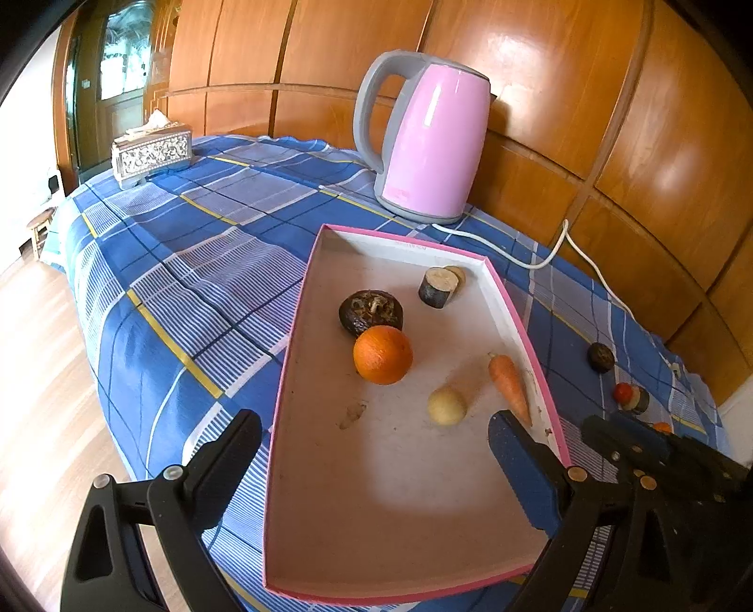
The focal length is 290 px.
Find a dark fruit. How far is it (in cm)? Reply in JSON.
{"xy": [371, 310], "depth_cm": 20.9}
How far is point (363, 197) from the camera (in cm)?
41.4
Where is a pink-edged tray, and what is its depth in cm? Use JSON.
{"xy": [301, 301], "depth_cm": 19.9}
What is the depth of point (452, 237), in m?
0.376
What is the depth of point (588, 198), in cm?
38.1
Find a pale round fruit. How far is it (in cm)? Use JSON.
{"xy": [447, 406], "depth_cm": 17.5}
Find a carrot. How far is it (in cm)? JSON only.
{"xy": [508, 382], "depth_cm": 20.4}
